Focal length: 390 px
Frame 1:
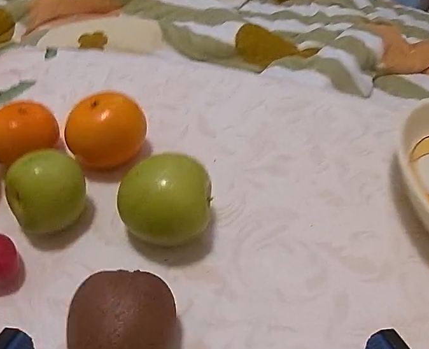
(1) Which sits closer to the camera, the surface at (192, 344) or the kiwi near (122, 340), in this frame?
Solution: kiwi near (122, 340)
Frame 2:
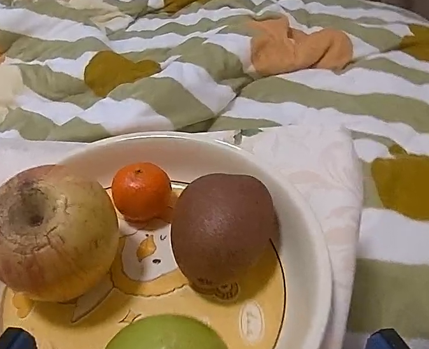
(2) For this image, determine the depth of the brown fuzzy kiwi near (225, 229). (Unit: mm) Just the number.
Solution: 185
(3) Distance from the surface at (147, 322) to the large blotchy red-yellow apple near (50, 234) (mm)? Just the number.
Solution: 60
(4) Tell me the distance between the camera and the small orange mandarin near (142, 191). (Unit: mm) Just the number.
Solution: 223
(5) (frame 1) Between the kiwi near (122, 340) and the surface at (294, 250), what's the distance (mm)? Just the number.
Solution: 120
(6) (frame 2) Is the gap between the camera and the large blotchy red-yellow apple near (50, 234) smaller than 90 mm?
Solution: nope
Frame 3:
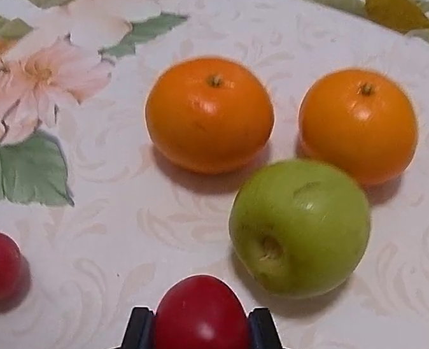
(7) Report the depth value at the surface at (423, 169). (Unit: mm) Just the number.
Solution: 196
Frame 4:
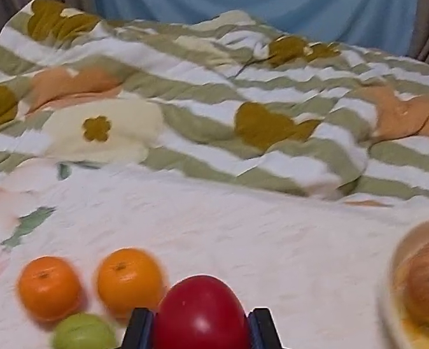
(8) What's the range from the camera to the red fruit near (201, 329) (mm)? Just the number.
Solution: 103
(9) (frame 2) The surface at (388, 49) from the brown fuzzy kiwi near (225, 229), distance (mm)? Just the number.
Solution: 758
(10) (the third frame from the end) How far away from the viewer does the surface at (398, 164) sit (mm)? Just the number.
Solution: 431
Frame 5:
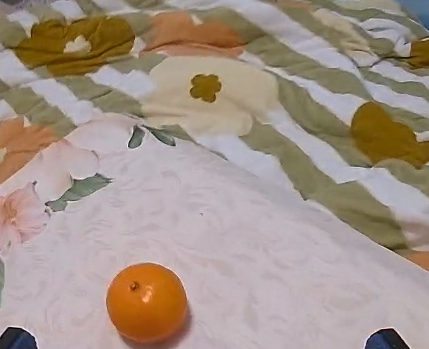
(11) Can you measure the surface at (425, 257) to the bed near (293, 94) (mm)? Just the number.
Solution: 398
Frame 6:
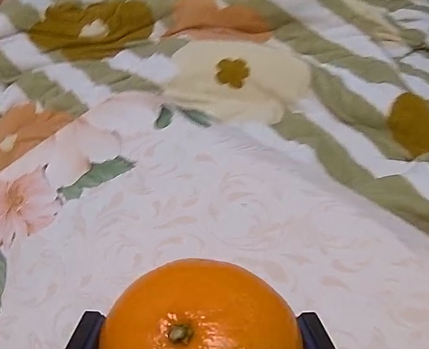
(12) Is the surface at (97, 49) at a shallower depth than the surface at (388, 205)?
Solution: nope
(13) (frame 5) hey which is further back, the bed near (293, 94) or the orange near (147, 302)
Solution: bed
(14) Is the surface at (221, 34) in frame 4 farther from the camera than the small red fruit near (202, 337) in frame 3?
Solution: yep
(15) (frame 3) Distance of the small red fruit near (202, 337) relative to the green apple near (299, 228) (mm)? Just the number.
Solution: 49
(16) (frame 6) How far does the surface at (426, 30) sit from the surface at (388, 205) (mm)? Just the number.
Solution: 673
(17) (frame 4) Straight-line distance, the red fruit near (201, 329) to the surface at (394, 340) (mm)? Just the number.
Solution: 252
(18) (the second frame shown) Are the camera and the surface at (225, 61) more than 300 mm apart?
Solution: yep
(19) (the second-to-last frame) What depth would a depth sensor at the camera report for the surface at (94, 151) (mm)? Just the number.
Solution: 429
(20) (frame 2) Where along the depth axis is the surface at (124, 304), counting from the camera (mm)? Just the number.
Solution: 198
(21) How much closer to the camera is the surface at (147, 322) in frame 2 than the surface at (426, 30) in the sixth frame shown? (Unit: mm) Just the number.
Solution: 721
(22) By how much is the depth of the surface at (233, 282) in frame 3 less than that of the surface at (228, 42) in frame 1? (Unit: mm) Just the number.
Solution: 597
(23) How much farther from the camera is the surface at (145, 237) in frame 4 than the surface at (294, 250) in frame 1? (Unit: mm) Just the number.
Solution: 145
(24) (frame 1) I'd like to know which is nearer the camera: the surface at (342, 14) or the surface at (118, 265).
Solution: surface at (118, 265)
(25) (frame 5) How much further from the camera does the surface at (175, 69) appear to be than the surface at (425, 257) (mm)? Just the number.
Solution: 328
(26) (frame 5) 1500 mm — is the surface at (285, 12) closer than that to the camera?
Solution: yep
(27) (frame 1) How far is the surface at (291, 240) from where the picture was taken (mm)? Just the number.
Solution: 236
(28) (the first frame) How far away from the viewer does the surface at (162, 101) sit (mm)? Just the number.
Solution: 340
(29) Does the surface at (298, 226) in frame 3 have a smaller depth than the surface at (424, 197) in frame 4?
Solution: yep
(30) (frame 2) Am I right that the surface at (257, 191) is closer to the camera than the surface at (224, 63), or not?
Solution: yep
